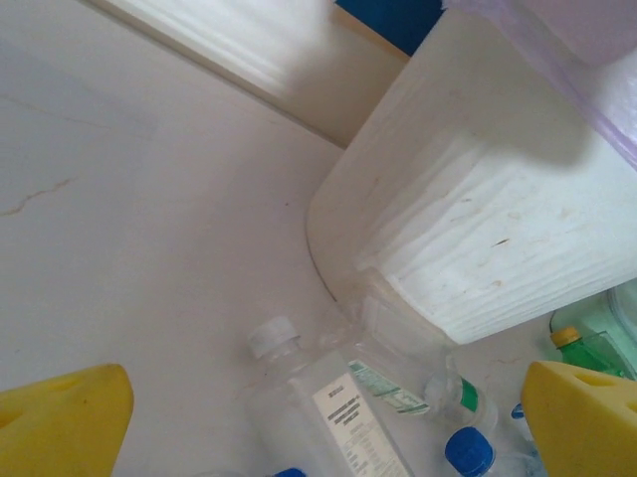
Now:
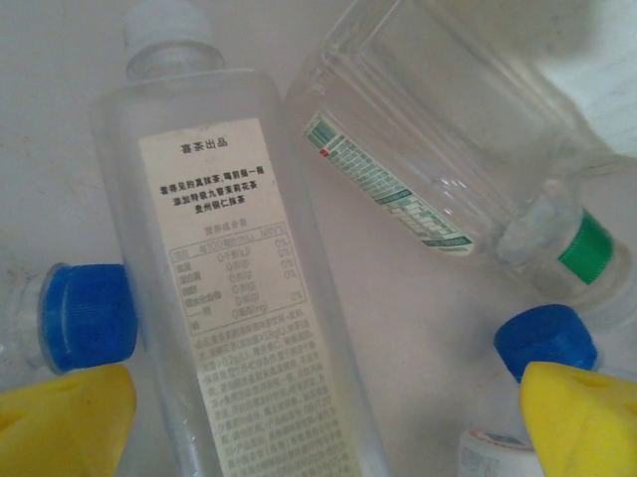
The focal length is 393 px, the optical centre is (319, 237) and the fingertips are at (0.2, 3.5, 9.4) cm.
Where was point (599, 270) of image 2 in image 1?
[476, 404]
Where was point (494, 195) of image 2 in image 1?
[431, 379]
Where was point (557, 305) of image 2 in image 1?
[466, 427]
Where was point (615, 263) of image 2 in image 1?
[480, 398]
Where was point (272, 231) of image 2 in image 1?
[372, 424]
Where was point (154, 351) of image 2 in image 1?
out of view
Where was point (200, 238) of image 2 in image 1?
[350, 437]
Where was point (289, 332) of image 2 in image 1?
[395, 472]
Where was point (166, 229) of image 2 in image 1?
[337, 436]
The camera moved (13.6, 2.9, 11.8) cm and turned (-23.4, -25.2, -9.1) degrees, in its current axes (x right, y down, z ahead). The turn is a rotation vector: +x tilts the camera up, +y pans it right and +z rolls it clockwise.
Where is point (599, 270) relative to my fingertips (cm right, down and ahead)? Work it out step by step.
Same point in image 1: (476, 404)
Lens distortion: small
With the camera's turn undone = (476, 404) rotated by (23.4, 25.2, 9.1) degrees = (677, 297)
Parallax in x = 677 - 599 = 78 px
Pixels from centre = 677 - 319 = 358 px
Depth = (focal length * move right - pixels from centre * move ahead) / parallax = (393 * 13.6 - 358 * 11.8) / 78 = (5344.8 - 4224.4) / 78 = 1120.4 / 78 = 14.4 cm
Right of the camera = (x - centre x) * depth / focal length = (599 - 319) * 14.4 / 393 = 10.3 cm
Down from the camera = (y - centre y) * depth / focal length = (270 - 237) * 14.4 / 393 = 1.2 cm
Offset = (right, down, depth) - fingertips = (10.3, 1.2, 14.4) - (0.2, 3.5, 9.4) = (10.1, -2.3, 5.0) cm
If I closed now, would that point be between the fingertips? no
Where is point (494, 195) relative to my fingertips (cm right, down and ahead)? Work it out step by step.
Same point in image 1: (431, 379)
Lens distortion: small
With the camera's turn undone = (431, 379) rotated by (23.4, 25.2, 9.1) degrees = (625, 258)
Parallax in x = 625 - 494 = 131 px
Pixels from centre = 625 - 319 = 306 px
Depth = (focal length * move right - pixels from centre * move ahead) / parallax = (393 * 13.6 - 306 * 11.8) / 131 = (5344.8 - 3610.8) / 131 = 1734 / 131 = 13.2 cm
Right of the camera = (x - centre x) * depth / focal length = (494 - 319) * 13.2 / 393 = 5.9 cm
Down from the camera = (y - centre y) * depth / focal length = (195 - 237) * 13.2 / 393 = -1.4 cm
Offset = (right, down, depth) - fingertips = (5.9, -1.4, 13.2) - (0.2, 3.5, 9.4) = (5.7, -4.9, 3.8) cm
If I closed now, would that point be between the fingertips? no
